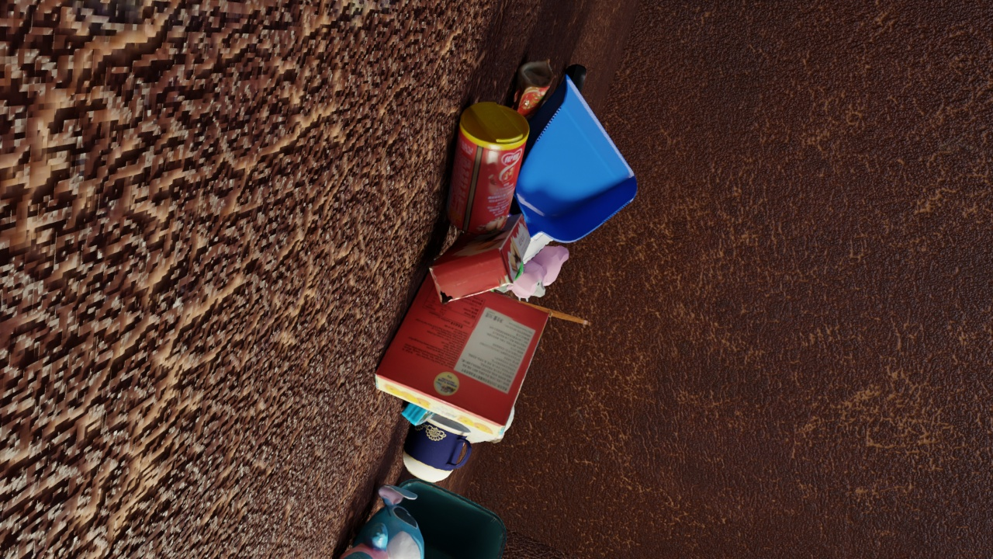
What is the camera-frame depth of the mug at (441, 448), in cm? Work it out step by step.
Edge pixels: (405, 441), (467, 461)
Physical size across the line of sight ≈ 9.9 cm
Apparent size = √((467 - 405)² + (461 - 441)²) = 65 px
Focal length ≈ 710 px
Depth = focal length · physical size / apparent size = 710 · 9.9 / 65 = 108.1 cm
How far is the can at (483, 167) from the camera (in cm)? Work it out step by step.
Edge pixels: (497, 103), (466, 232)
Physical size across the line of sight ≈ 13.3 cm
Apparent size = √((497 - 466)² + (232 - 103)²) = 133 px
Depth = focal length · physical size / apparent size = 710 · 13.3 / 133 = 71.0 cm
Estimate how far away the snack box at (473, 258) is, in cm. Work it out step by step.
Edge pixels: (431, 277), (530, 236)
Physical size across the line of sight ≈ 11.9 cm
Apparent size = √((530 - 431)² + (277 - 236)²) = 107 px
Depth = focal length · physical size / apparent size = 710 · 11.9 / 107 = 79.0 cm
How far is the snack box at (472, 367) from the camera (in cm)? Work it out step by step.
Edge pixels: (401, 321), (524, 379)
Physical size across the line of sight ≈ 14.5 cm
Apparent size = √((524 - 401)² + (379 - 321)²) = 136 px
Depth = focal length · physical size / apparent size = 710 · 14.5 / 136 = 75.7 cm
